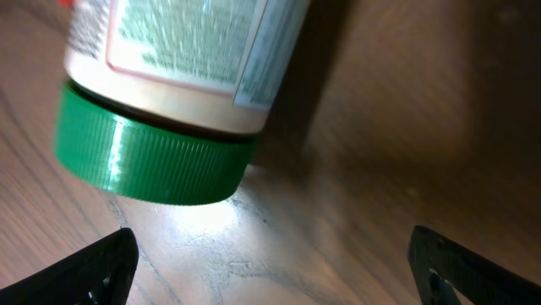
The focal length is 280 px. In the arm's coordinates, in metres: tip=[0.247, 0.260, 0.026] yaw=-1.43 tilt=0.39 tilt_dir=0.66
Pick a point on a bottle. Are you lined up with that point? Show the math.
Bottle: at (169, 85)
Spot straight below the gripper: (284, 216)
Gap right in the image ≈ -0.019 m
Gap up in the image ≈ 0.053 m
Image right, in the arm's axes = (cos(yaw), sin(yaw)) = (cos(-1.43), sin(-1.43)) = (0.140, -0.990)
Image up, in the arm's axes = (-sin(yaw), cos(yaw)) = (0.990, 0.140)
Move = gap right * image right + gap up * image up = -0.019 * (0.140, -0.990) + 0.053 * (0.990, 0.140) = (0.050, 0.026) m
Goal = tip + move = (0.247, 0.260) + (0.050, 0.026) = (0.297, 0.286) m
Distance to move = sqrt(0.050^2 + 0.026^2) = 0.056 m
Lined up (within 0.02 m)? 0.056 >= 0.02, so no
